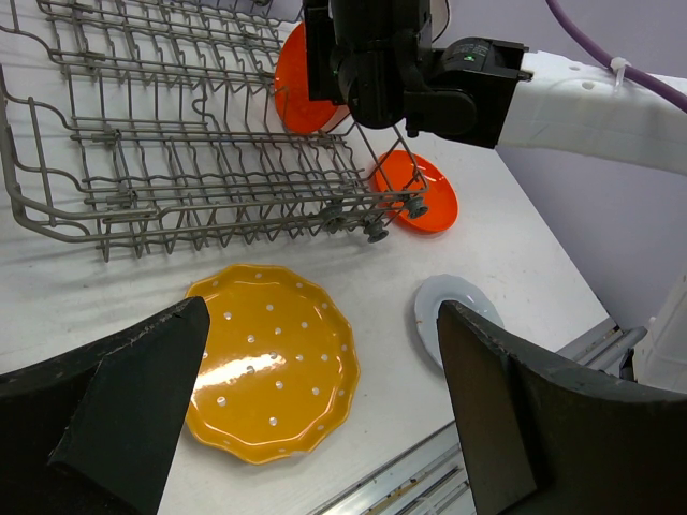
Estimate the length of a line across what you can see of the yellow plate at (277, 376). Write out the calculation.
True size ~ 19.1 cm
Edges: (273, 266), (273, 459)
Size in the image = 459 - 266 = 193 px
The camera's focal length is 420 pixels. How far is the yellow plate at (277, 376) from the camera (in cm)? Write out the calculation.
Distance from the camera = focal length * true size / size in the image = 420 * 19.1 / 193 = 41.6 cm
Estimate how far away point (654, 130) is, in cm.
28.6
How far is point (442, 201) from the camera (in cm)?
67.1
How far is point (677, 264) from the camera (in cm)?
69.0
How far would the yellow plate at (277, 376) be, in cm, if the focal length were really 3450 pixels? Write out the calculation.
Distance from the camera = focal length * true size / size in the image = 3450 * 19.1 / 193 = 341.4 cm
